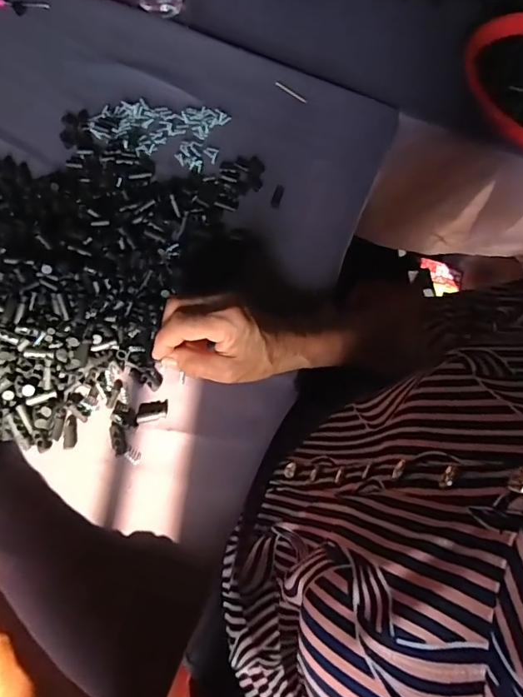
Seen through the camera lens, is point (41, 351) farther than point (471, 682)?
Yes

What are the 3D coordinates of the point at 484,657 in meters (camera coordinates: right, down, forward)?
(0.075, 0.103, 0.187)

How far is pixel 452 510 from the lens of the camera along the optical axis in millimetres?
226

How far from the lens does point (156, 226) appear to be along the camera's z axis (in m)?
0.453

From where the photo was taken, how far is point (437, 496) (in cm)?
23.9

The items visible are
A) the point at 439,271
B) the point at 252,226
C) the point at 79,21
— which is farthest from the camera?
the point at 439,271

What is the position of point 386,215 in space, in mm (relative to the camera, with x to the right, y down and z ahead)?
(187, -205, 720)

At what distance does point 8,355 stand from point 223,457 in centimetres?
19.6

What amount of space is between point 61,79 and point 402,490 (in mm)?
555

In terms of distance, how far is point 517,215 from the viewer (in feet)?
2.238

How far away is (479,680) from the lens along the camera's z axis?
18.6 cm

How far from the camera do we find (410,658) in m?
0.208

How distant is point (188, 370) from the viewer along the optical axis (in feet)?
1.254

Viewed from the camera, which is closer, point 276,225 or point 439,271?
point 276,225

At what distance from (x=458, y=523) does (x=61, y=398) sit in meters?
0.305

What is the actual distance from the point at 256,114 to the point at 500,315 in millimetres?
348

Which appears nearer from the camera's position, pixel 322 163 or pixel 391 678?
pixel 391 678

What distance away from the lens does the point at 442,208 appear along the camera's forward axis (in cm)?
69.6

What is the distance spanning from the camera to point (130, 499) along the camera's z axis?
0.394 meters

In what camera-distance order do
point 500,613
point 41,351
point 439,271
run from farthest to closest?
point 439,271, point 41,351, point 500,613

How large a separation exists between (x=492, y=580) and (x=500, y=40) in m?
0.709

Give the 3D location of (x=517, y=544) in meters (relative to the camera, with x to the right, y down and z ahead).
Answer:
(0.092, 0.069, 0.194)

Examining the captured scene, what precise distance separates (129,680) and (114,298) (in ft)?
0.888
